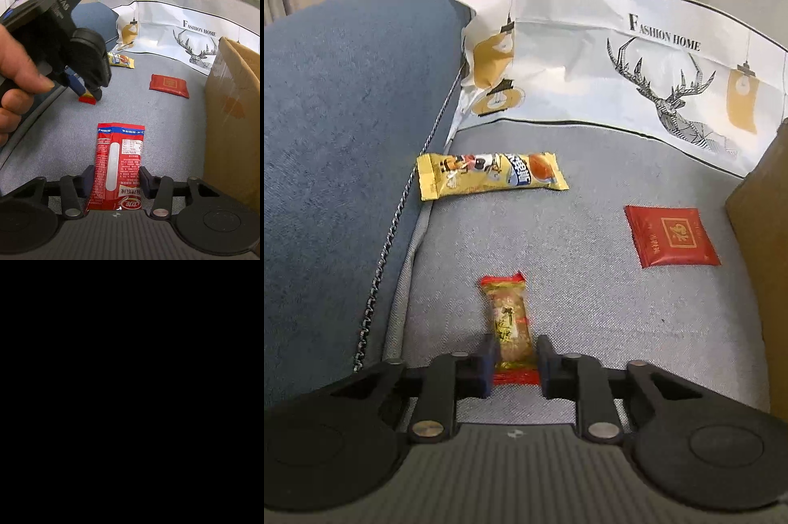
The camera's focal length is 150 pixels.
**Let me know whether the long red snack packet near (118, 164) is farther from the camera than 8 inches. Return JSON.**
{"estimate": false}

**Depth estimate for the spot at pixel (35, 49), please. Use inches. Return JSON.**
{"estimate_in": 3.8}

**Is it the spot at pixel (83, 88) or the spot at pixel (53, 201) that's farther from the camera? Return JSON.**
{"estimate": "spot at pixel (83, 88)"}

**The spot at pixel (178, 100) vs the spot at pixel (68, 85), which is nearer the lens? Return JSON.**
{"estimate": "spot at pixel (68, 85)"}

